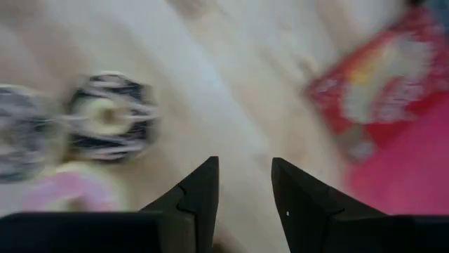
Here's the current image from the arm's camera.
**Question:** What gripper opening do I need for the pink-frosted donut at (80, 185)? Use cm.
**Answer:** ~3.3 centimeters

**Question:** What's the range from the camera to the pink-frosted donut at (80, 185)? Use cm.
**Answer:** ~19.2 centimeters

